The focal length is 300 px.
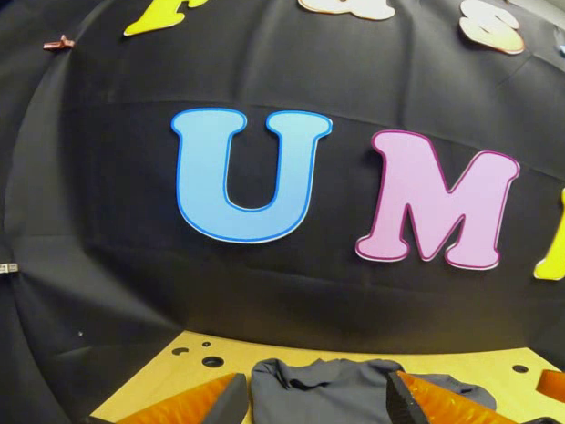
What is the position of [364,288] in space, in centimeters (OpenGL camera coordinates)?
(18.0, -19.2, -60.8)

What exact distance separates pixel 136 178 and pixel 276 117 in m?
0.357

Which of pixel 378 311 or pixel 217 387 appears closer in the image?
pixel 217 387

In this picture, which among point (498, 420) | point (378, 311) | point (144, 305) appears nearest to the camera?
point (498, 420)

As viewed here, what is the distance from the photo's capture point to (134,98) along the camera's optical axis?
605 millimetres

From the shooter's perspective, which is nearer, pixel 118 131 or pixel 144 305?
pixel 118 131

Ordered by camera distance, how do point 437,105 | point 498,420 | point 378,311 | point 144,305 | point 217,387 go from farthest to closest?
point 144,305 → point 378,311 → point 437,105 → point 217,387 → point 498,420

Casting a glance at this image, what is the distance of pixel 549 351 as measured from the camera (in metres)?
0.536

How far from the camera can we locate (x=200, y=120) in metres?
0.589

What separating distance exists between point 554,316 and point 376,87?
2.891ft

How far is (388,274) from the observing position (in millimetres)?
591

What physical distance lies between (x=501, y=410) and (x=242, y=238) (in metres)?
0.718

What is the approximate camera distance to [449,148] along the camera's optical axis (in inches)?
20.96

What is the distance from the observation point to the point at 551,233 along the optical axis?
0.502m

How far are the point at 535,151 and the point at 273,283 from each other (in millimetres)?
730

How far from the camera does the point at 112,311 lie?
67.2 cm

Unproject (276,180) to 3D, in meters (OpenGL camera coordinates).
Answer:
(-0.013, 0.071, -0.587)

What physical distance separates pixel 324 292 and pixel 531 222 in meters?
0.545

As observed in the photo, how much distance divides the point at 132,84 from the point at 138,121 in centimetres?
12.8

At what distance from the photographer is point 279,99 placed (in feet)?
1.878

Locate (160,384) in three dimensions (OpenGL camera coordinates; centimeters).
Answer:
(-27.8, -40.0, -48.4)

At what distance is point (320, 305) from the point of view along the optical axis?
2.086 feet
